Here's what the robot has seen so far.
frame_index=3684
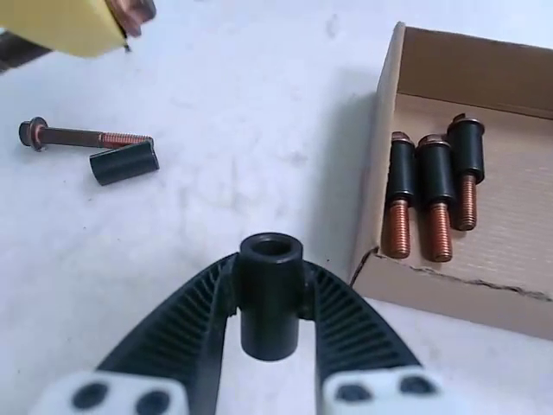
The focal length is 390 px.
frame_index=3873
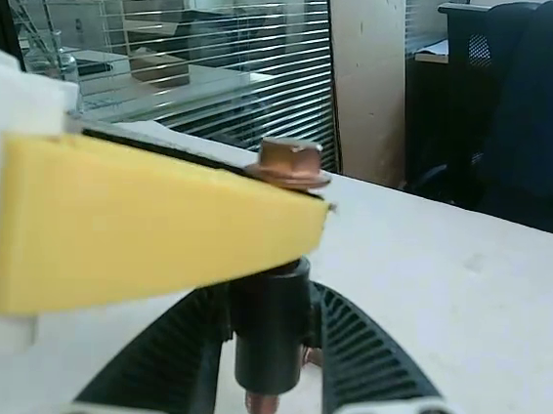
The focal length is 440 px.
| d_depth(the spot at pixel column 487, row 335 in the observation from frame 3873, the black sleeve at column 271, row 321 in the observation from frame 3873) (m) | 0.181 |
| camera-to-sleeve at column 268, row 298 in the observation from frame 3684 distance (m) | 0.118 |
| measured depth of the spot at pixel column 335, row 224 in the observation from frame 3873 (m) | 0.448 |
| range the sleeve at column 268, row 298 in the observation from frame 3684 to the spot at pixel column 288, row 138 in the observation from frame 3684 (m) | 0.147 |
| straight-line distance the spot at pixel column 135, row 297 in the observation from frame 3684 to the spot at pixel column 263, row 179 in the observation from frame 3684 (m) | 0.093 |
